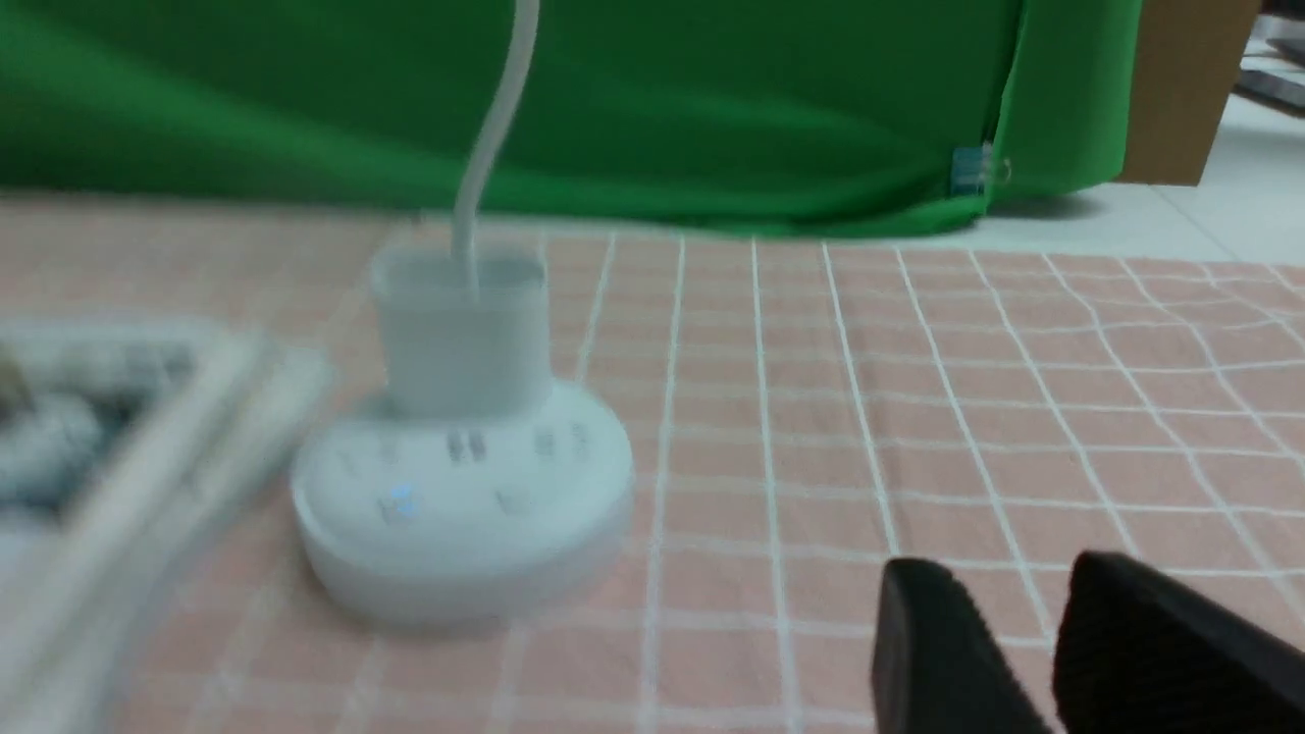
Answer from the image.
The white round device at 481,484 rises 9 centimeters from the work surface.
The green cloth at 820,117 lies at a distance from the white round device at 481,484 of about 40 centimeters.
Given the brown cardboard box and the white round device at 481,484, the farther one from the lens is the brown cardboard box.
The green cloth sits 64 centimeters from the camera.
